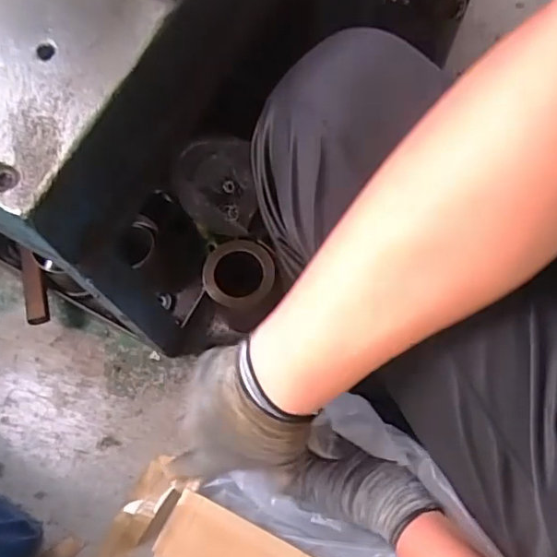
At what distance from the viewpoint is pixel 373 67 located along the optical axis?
15.17 inches

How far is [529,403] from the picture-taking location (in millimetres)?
336

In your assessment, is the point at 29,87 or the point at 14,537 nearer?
the point at 29,87

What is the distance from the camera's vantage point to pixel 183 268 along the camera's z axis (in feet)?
2.644

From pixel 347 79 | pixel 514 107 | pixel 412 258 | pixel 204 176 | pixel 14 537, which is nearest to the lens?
pixel 514 107

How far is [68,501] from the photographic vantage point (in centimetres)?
73.7

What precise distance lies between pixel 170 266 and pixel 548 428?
0.567 meters

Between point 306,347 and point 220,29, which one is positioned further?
point 220,29

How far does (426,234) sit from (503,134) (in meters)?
0.056

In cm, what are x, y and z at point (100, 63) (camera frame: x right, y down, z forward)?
(-12.9, -15.3, 43.1)

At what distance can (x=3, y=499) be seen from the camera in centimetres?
73.8

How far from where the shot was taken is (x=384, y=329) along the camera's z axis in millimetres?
321

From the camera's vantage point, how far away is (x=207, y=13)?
48.8 cm

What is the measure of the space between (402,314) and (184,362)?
539 millimetres

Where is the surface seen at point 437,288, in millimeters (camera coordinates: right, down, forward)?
(84, 6, 299)

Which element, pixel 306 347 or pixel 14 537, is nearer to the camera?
pixel 306 347

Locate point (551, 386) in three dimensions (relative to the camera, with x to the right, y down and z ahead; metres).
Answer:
(0.164, 0.066, 0.331)

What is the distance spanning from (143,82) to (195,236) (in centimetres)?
38.1

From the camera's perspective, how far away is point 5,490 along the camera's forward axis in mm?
743

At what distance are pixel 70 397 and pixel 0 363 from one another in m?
0.119

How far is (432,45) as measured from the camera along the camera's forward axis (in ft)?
2.549

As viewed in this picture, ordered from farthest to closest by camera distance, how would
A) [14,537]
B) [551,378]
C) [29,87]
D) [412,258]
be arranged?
[14,537], [29,87], [551,378], [412,258]

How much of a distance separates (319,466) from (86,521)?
0.380m
